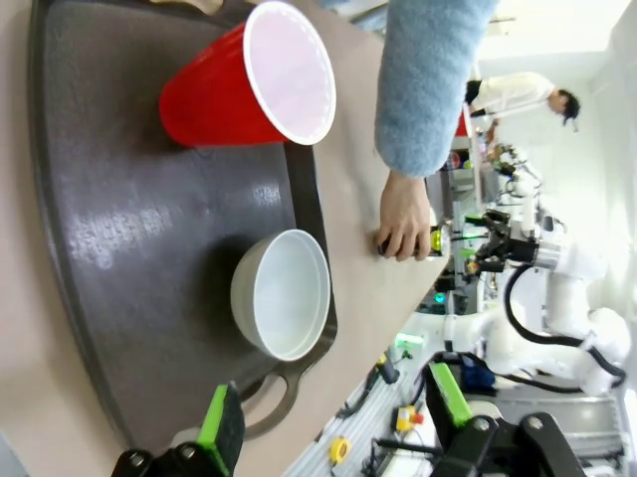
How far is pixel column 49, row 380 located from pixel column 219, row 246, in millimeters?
176 millimeters
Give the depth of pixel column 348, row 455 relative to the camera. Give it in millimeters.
Its depth is about 835 millimeters.
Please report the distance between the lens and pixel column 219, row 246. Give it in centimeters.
Roughly 30.0 centimeters.
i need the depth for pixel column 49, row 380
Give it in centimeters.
The camera is 16.7 centimeters from pixel column 49, row 380.
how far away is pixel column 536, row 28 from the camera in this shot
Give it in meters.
2.697 meters from the camera.
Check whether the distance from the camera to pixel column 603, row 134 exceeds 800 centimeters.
No
